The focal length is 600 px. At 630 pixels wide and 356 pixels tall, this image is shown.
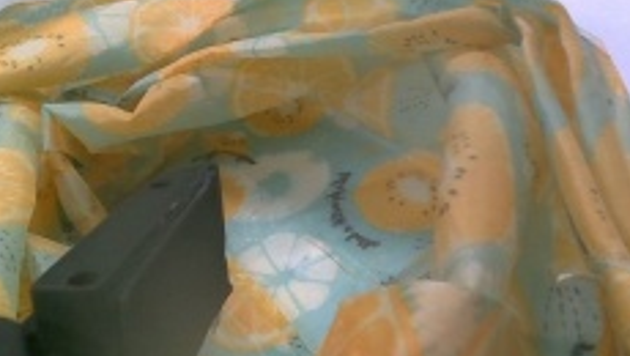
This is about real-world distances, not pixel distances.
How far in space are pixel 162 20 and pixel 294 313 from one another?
0.399ft

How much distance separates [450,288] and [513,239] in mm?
24

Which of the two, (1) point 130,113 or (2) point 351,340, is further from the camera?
(1) point 130,113

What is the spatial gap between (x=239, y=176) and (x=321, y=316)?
8.5cm

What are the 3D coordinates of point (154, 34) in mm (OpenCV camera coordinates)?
(-60, -55, 235)

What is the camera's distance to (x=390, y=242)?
0.23 meters

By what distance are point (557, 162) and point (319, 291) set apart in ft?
0.34

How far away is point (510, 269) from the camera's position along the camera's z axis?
0.11 meters

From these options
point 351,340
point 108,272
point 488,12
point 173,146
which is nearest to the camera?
point 108,272

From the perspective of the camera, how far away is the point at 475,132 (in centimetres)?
13.5

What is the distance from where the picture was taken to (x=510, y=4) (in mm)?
173

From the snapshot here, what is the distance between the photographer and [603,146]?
0.468 feet

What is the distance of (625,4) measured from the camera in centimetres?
31.6

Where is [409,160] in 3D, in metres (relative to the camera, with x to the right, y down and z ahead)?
(0.039, -0.007, 0.239)

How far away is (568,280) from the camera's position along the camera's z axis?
0.447 ft

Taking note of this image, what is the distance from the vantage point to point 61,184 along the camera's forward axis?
227 mm

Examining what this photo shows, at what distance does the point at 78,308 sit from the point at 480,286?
6.3 cm

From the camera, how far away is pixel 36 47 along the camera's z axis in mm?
240

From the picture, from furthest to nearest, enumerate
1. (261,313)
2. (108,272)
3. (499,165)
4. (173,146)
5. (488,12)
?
(173,146) → (261,313) → (488,12) → (499,165) → (108,272)

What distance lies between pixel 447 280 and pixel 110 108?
0.530ft

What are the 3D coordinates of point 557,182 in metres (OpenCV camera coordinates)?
(0.060, 0.001, 0.142)

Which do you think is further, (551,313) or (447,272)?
(551,313)

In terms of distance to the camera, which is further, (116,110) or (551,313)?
(116,110)
